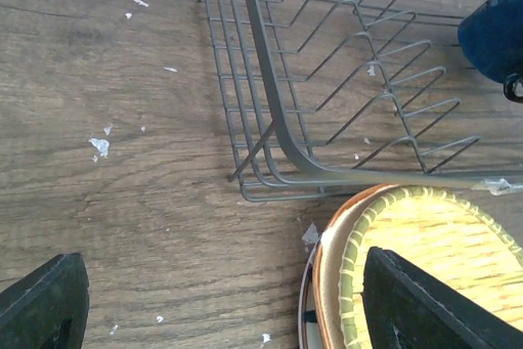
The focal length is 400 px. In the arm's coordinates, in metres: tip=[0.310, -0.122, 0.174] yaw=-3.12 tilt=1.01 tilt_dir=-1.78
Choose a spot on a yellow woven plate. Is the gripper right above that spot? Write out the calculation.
Yellow woven plate: pixel (431, 227)
Going straight down, the gripper lands at: (131, 327)
Error right in the picture ~ 0.202 m
Error up in the picture ~ 0.066 m
Picture right, in the arm's axes = (cos(yaw), sin(yaw)) = (cos(-3.12), sin(-3.12)) = (-1.000, -0.022)
Picture up, in the arm's axes = (-sin(yaw), cos(yaw)) = (0.022, -1.000)
Move = error right * picture right + error up * picture up = 0.202 * (-1.000, -0.022) + 0.066 * (0.022, -1.000) = (-0.201, -0.070) m
Target = tip + move = (0.310, -0.122) + (-0.201, -0.070) = (0.109, -0.192) m
Length of the move = sqrt((-0.201)**2 + (-0.070)**2) = 0.213 m
Lined up (within 0.02 m)? 0.213 >= 0.02, so no
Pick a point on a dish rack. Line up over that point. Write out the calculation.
Dish rack: pixel (315, 74)
Going straight down, the gripper lands at: (131, 327)
Error right in the picture ~ 0.146 m
Error up in the picture ~ 0.216 m
Picture right, in the arm's axes = (cos(yaw), sin(yaw)) = (cos(-3.12), sin(-3.12)) = (-1.000, -0.022)
Picture up, in the arm's axes = (-sin(yaw), cos(yaw)) = (0.022, -1.000)
Move = error right * picture right + error up * picture up = 0.146 * (-1.000, -0.022) + 0.216 * (0.022, -1.000) = (-0.141, -0.219) m
Target = tip + move = (0.310, -0.122) + (-0.141, -0.219) = (0.169, -0.341) m
Length of the move = sqrt((-0.141)**2 + (-0.219)**2) = 0.260 m
Lined up before moving (within 0.02 m)? 0.260 >= 0.02, so no
